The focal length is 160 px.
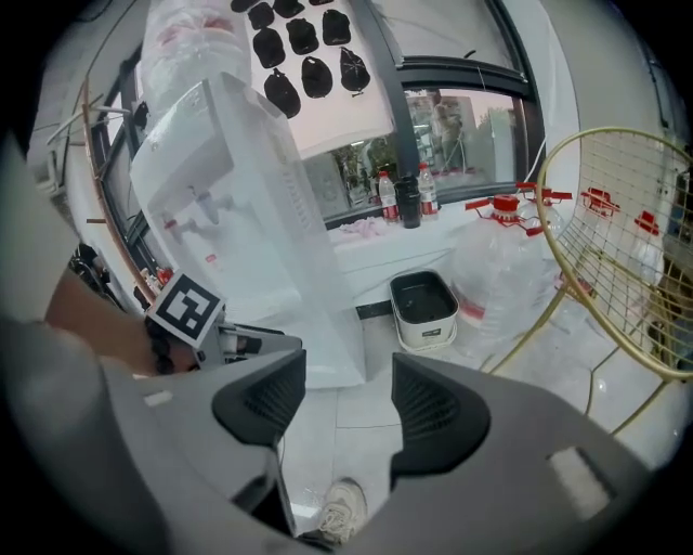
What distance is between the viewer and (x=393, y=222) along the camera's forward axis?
0.68m

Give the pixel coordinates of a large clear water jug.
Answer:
(498,266)

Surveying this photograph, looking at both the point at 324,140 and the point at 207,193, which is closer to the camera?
the point at 207,193

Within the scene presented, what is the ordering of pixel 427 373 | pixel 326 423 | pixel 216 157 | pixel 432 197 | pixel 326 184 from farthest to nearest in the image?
pixel 326 184 > pixel 432 197 > pixel 326 423 > pixel 216 157 > pixel 427 373

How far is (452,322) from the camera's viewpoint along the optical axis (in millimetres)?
441

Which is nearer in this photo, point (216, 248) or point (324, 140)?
point (216, 248)

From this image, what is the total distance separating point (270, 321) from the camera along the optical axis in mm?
292

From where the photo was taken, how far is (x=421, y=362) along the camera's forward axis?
2.89 inches

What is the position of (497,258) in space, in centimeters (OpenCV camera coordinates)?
(33.9, -3.5, 30.0)

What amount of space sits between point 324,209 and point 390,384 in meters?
0.91

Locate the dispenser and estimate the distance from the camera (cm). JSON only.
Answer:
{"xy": [244, 206], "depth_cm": 22.9}

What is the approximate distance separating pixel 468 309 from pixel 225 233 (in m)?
0.63

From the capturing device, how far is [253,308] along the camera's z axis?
30.9cm

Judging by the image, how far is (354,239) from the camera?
0.66 meters

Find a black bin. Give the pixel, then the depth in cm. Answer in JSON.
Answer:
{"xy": [425, 309], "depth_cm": 55.3}

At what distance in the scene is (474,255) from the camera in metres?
0.37

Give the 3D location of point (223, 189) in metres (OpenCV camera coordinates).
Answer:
(-0.201, -0.135, 0.208)

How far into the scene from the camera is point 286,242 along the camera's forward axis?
239mm

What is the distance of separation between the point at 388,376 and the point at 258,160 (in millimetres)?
691

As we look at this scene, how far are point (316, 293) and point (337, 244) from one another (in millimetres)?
391
